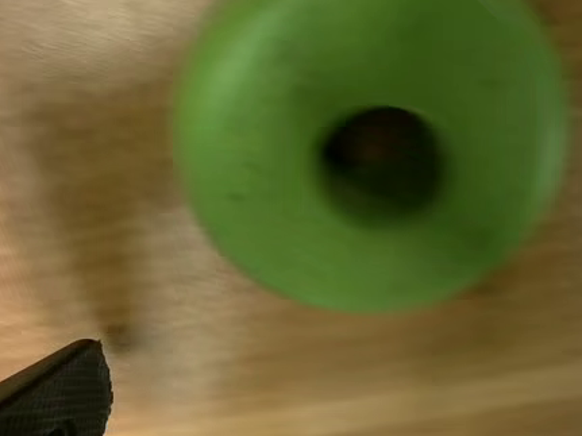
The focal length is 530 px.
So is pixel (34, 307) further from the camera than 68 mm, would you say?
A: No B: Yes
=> B: Yes
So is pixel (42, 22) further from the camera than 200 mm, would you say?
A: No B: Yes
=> A: No
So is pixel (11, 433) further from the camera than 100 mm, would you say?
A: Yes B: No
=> B: No
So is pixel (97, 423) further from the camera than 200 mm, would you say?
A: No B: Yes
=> A: No
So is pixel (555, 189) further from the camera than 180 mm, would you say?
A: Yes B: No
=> B: No
